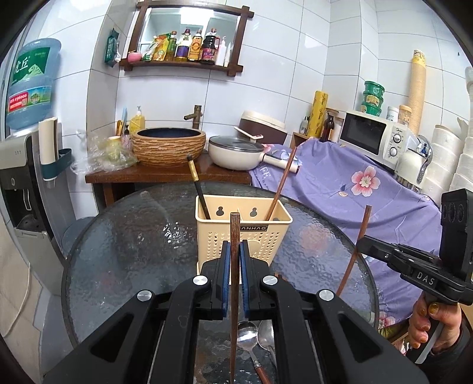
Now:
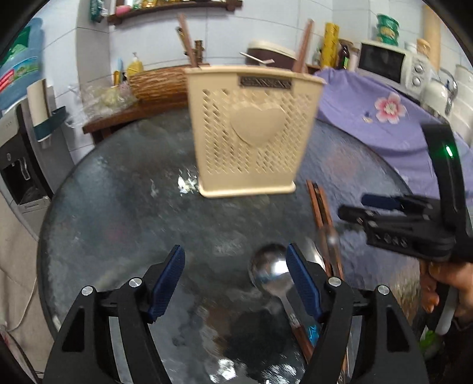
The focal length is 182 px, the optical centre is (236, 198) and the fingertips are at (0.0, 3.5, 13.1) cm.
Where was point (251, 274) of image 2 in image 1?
[230, 337]
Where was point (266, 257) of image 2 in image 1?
[240, 329]
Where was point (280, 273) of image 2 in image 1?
[250, 338]
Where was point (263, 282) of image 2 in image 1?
[238, 342]
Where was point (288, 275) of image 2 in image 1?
[253, 339]
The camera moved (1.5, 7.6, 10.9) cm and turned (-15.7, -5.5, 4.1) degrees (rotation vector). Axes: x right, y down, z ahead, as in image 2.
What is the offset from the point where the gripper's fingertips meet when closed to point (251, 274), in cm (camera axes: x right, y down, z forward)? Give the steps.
Same point in image 1: (230, 337)
Lens distortion: too large to triangulate
Estimated depth: about 15.7 cm
Right of the camera: about 1.4 cm
Down from the camera: about 7.0 cm
Offset = (right, down, depth) - fingertips = (1.4, 7.0, 15.7) - (0.0, 3.5, 13.1) = (1.4, 3.5, 2.6) cm
Between the fingers? no
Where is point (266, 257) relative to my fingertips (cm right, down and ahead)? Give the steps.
Same point in image 1: (240, 329)
Lens distortion: too large to triangulate
Estimated depth: about 15.0 cm
Right of the camera: about 2.6 cm
Down from the camera: about 5.1 cm
Offset = (right, down, depth) - fingertips = (2.6, 5.1, 15.0) - (0.0, 3.5, 13.1) = (2.6, 1.6, 1.9) cm
Between the fingers? no
